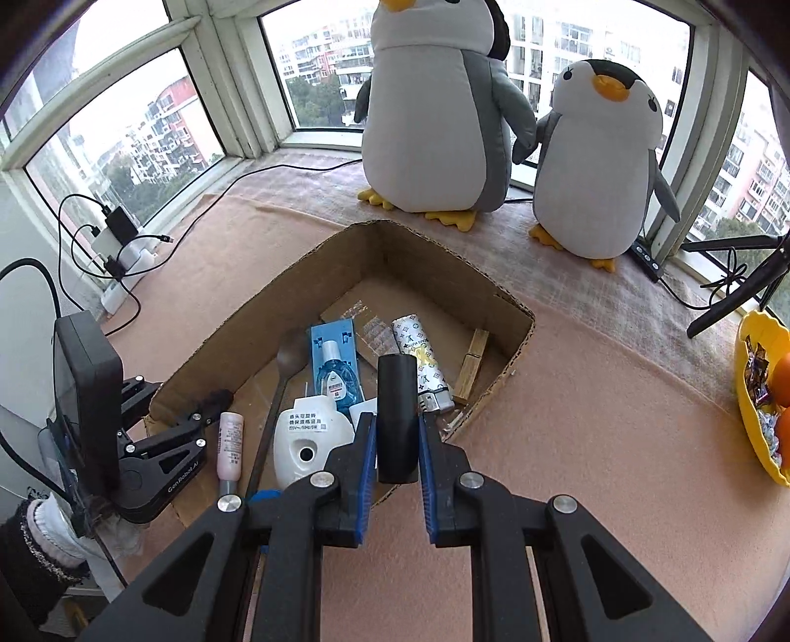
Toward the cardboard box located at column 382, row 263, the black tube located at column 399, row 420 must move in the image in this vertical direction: up.
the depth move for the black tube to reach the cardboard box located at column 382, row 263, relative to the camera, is farther
